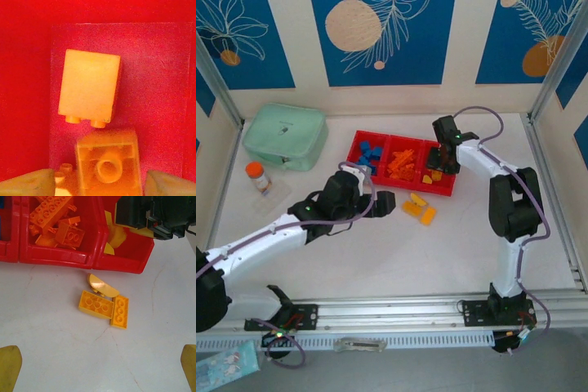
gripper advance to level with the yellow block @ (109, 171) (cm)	2
